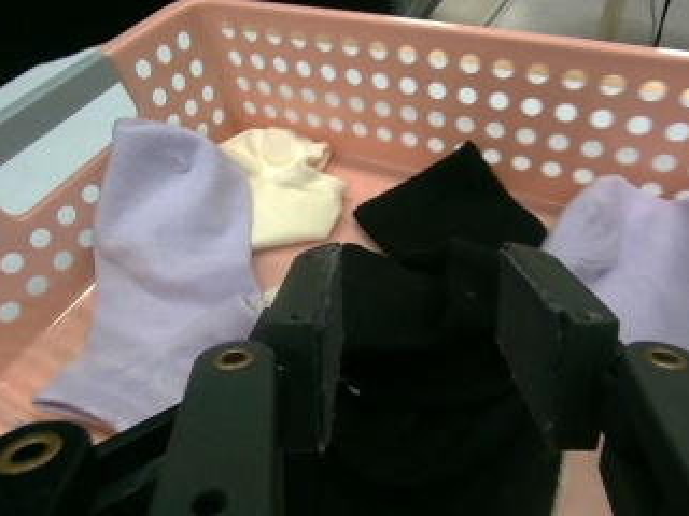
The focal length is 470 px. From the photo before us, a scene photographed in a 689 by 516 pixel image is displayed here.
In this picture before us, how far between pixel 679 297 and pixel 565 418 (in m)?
0.124

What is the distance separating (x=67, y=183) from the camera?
22.1 cm

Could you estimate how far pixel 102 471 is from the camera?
63mm

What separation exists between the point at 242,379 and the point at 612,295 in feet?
0.516

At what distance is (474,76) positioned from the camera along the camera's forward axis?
8.06 inches

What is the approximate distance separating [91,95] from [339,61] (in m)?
0.115

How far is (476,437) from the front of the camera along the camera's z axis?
0.500 feet

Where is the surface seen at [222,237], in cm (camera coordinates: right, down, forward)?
(-5.8, -1.0, 23.2)

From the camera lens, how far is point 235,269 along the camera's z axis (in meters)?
0.225

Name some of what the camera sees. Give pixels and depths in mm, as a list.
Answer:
- cream sock (289, 194): 246 mm
- black sock (446, 355): 162 mm
- lilac sock (160, 269): 221 mm

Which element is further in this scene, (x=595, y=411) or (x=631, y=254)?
(x=631, y=254)

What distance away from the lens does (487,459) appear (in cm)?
15.0

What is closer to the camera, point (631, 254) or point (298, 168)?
point (631, 254)

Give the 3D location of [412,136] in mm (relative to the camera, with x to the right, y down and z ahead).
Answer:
(36, -64, 245)

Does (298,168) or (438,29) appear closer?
(438,29)

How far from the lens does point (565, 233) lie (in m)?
0.171

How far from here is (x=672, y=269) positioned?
0.168 m

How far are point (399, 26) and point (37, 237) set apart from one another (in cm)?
18.4
